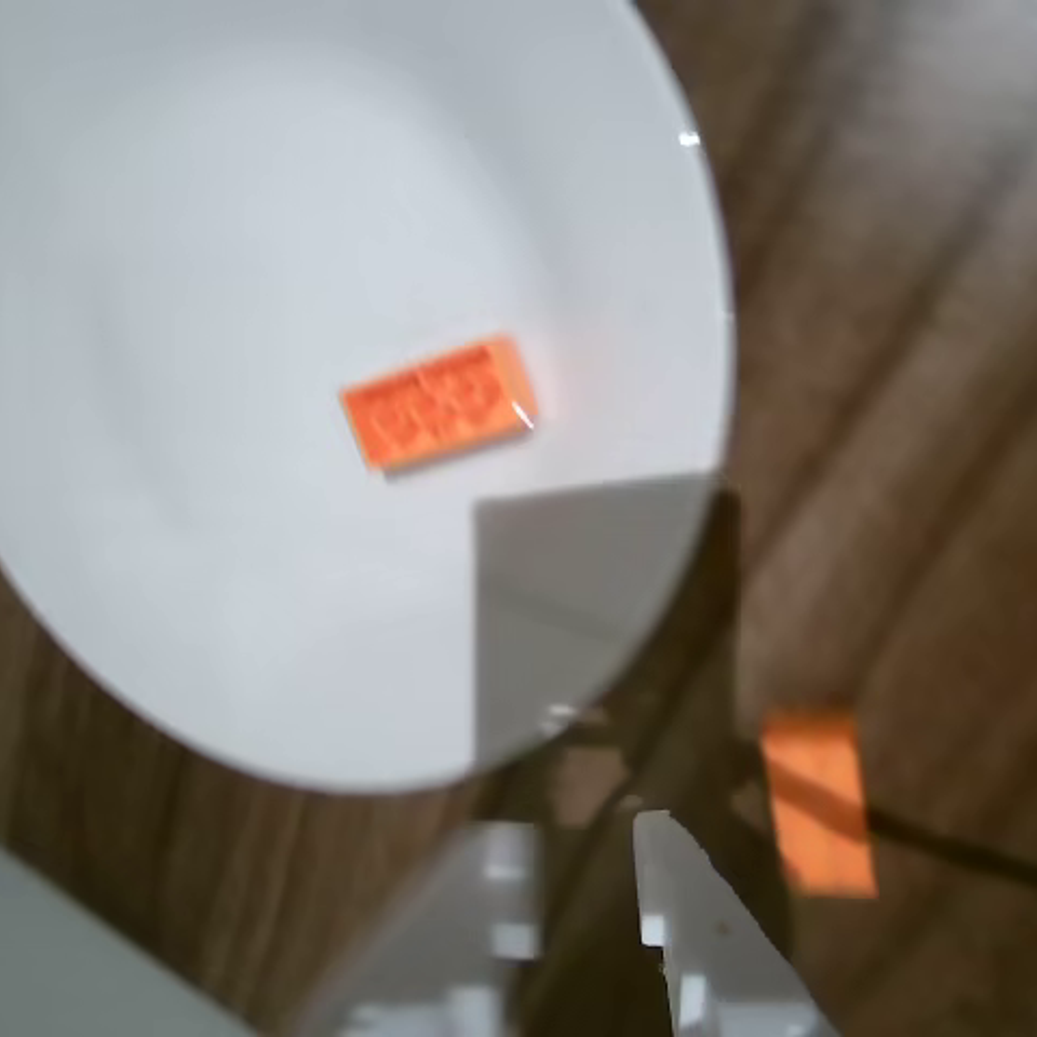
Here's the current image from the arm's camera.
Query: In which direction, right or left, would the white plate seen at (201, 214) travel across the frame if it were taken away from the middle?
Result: Left
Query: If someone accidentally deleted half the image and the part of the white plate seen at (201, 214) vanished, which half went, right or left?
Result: Left
